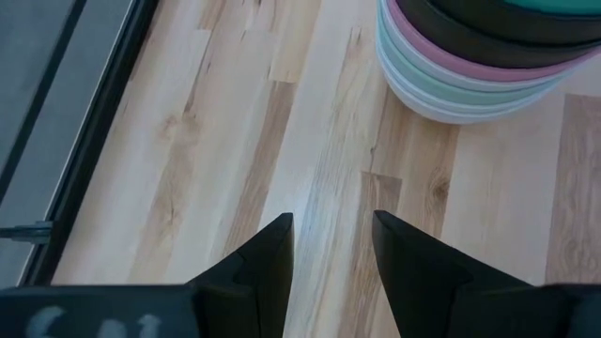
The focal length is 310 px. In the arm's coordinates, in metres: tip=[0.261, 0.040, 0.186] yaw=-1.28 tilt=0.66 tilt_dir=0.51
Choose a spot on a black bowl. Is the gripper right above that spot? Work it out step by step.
Black bowl: pixel (466, 42)
Where the gripper would land: (349, 248)
Offset right in the image ≈ 0.074 m
Offset up in the image ≈ 0.101 m
Image right, in the arm's axes = (cos(yaw), sin(yaw)) = (cos(-1.28), sin(-1.28)) = (0.287, -0.958)
Image up, in the arm's axes = (-sin(yaw), cos(yaw)) = (0.958, 0.287)
Move = offset right · image right + offset up · image up = 0.074 · (0.287, -0.958) + 0.101 · (0.958, 0.287) = (0.118, -0.042) m
Goal = tip + move = (0.261, 0.040) + (0.118, -0.042) = (0.379, -0.002) m
Distance to move = √(0.118² + (-0.042)²) = 0.125 m
Lined up (within 0.02 m)? 0.125 ≥ 0.02, so no
